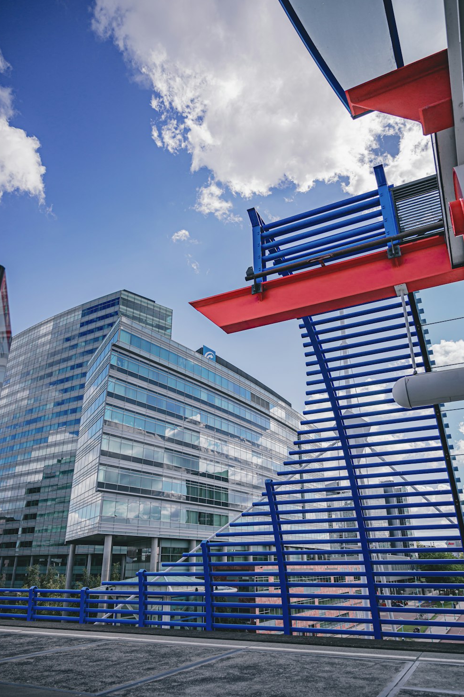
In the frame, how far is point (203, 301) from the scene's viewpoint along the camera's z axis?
289 inches

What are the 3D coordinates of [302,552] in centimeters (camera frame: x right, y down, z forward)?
(72, 208, 434)

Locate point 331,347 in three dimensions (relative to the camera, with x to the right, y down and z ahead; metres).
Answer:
(1.94, -0.02, 8.41)

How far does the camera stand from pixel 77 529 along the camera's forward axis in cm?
4223

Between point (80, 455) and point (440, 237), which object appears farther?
point (80, 455)

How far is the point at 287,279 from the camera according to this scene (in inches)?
271

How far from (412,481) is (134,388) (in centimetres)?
3752

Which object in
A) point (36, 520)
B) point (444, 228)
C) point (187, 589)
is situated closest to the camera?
point (444, 228)

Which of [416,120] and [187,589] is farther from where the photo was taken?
[187,589]

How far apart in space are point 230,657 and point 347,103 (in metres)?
7.36

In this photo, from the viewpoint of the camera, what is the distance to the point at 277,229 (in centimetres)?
756

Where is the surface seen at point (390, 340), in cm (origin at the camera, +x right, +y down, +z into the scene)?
(306, -15, 825)

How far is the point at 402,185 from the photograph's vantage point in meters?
6.56

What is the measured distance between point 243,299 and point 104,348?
132ft

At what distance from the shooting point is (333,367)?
339 inches

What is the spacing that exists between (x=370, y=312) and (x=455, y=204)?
444 centimetres

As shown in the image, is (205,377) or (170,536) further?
(205,377)

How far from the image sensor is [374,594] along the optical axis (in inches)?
286

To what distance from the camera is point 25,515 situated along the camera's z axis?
7051cm

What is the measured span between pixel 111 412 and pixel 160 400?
24.2 ft

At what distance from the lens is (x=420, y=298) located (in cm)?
793

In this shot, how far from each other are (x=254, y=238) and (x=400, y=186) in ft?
7.97

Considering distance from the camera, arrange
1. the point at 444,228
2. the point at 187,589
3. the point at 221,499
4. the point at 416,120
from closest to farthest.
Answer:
the point at 416,120, the point at 444,228, the point at 187,589, the point at 221,499
